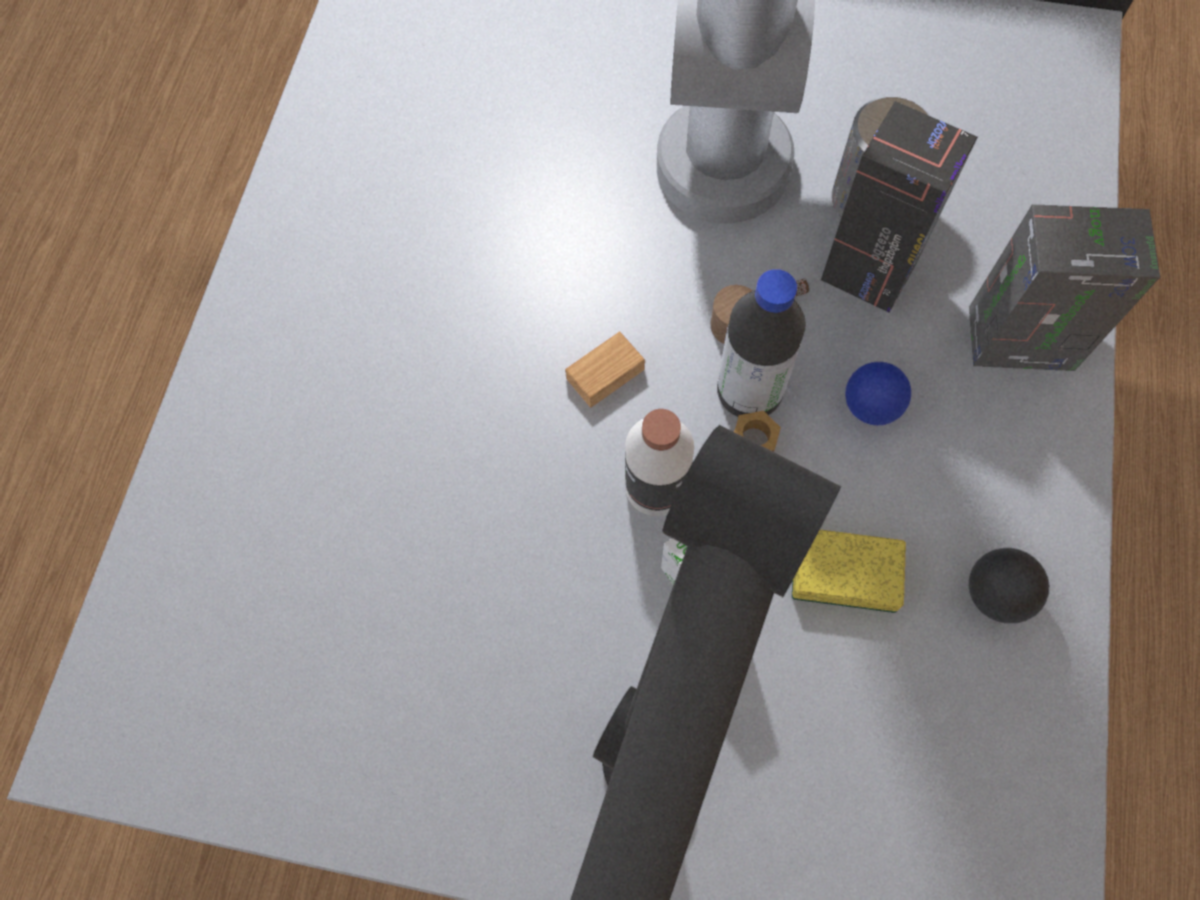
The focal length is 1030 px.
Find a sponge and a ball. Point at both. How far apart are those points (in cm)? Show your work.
Sponge: pixel (853, 572), depth ~ 85.4 cm
Ball: pixel (1009, 585), depth ~ 81.2 cm
Gap in the image plane ~ 11.3 cm
Depth gap = 85.4 - 81.2 = 4.2 cm
Distance = sqrt(gap in the image plane**2 + depth gap**2) = sqrt(11.3**2 + 4.2**2) = 12.1 cm
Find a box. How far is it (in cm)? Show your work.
Position in the image: (1062, 286)
Edges: (982, 284), (1147, 291)
Apparent size = sqrt((1147 - 982)**2 + (291 - 284)**2) = 165 px
Physical size ~ 13.9 cm
Depth = focal length * physical size / apparent size = 1030 * 13.9 / 165 = 86.8 cm
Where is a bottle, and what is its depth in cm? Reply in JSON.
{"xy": [656, 461], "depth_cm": 80.4}
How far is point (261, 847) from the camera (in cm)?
80.9
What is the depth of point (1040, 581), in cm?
81.5
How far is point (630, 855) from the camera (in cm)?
42.1
